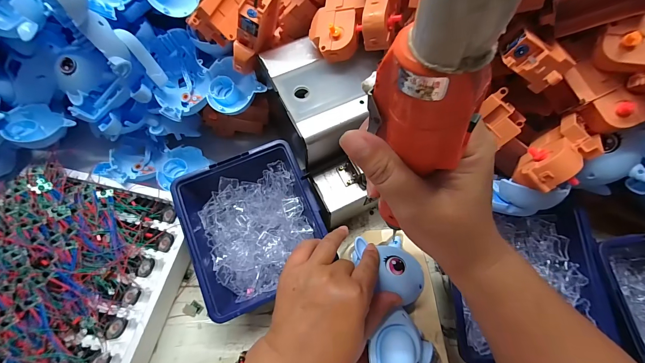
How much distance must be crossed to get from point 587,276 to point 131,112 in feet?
1.823

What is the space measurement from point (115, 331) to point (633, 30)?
1.820ft

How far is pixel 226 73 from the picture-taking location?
0.351m

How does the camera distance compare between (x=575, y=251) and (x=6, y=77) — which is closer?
(x=575, y=251)

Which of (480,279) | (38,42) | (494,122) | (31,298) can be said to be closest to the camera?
(480,279)

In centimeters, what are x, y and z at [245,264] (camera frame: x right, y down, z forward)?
(-9.0, 9.6, 33.0)

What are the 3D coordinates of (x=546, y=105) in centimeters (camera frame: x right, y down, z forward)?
(21.9, -7.4, 27.7)

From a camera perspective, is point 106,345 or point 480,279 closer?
point 480,279

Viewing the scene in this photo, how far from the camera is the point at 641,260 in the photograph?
12.80 inches

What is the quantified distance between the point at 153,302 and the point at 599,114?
46.9 centimetres

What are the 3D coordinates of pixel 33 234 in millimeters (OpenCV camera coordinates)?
(-323, 59, 317)

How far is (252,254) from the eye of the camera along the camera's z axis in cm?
33.7

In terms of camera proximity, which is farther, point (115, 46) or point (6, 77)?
point (6, 77)

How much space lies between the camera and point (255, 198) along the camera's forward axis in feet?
1.181

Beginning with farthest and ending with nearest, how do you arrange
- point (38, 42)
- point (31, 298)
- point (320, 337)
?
1. point (38, 42)
2. point (31, 298)
3. point (320, 337)

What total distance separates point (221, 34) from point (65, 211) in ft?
0.898

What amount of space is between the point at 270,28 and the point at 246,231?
23.3 centimetres

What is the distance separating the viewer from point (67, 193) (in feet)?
1.143

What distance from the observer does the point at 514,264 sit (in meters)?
0.180

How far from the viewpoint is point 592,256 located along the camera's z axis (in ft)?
0.932

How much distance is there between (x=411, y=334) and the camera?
255 millimetres

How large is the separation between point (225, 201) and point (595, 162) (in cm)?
38.8

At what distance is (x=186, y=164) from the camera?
0.397m
